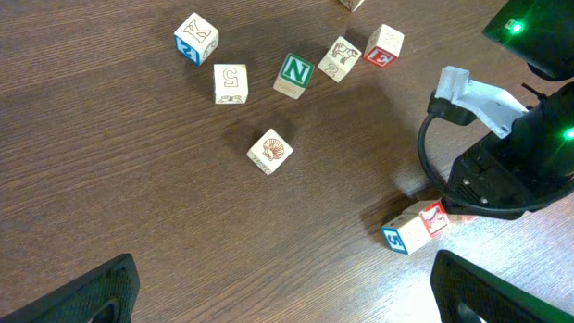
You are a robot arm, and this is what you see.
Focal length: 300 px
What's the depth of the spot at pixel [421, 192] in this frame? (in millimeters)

~348 mm

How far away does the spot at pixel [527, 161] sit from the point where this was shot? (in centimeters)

~23.7 cm

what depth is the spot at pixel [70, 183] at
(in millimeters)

~264 mm

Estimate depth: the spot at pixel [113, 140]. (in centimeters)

~27.8 cm

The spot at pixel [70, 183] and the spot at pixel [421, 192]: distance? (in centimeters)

~35.8 cm

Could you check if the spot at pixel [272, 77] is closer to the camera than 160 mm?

no

